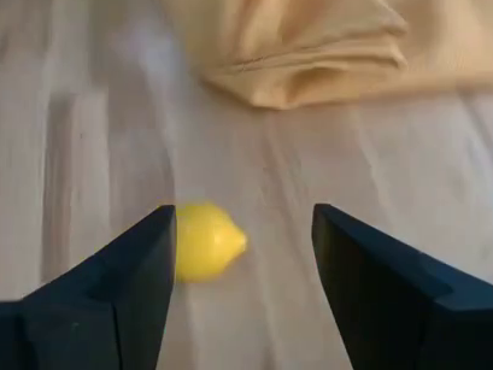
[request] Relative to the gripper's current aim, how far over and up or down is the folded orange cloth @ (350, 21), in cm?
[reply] Right: 8.2 centimeters, up: 4.8 centimeters.
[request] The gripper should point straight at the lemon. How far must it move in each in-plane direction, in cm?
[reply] Left: 1.4 centimeters, down: 6.4 centimeters.
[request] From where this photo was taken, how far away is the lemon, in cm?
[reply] 21.7 centimeters.
